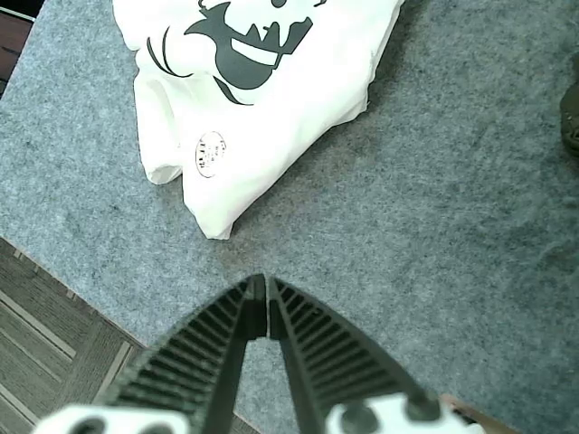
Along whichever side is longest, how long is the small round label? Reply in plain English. 2.4 cm end to end.
